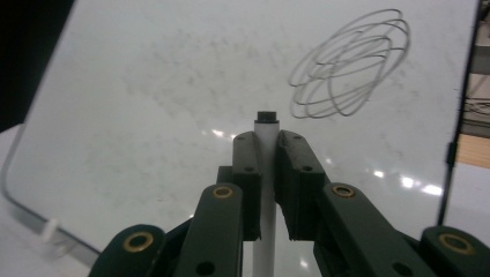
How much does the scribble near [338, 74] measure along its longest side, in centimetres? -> I'd guess 9.4cm.
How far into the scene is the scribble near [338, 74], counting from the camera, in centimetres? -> Maybe 17.2cm.
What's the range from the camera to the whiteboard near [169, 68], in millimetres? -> I'd say 228mm.
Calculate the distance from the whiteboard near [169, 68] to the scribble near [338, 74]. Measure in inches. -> Just about 5.7in.
